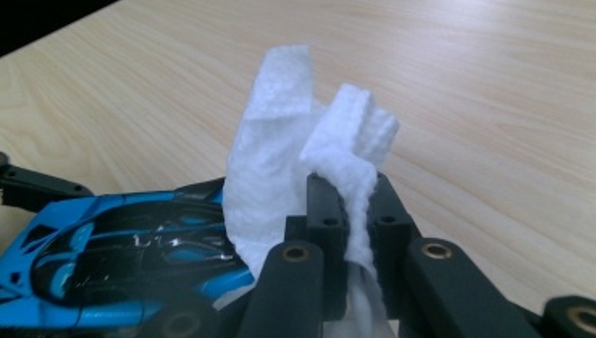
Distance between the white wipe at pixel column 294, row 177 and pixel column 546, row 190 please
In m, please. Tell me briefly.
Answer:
About 0.131 m.
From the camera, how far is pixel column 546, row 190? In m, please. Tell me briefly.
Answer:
Around 0.157 m.
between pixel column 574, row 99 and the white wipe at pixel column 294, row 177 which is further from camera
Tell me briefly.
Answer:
I think pixel column 574, row 99.
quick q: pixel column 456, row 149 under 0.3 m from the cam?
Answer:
yes
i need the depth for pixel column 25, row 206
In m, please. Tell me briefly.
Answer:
Around 0.179 m.
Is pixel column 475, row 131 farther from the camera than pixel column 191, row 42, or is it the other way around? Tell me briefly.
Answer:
Pixel column 191, row 42 sits farther back.
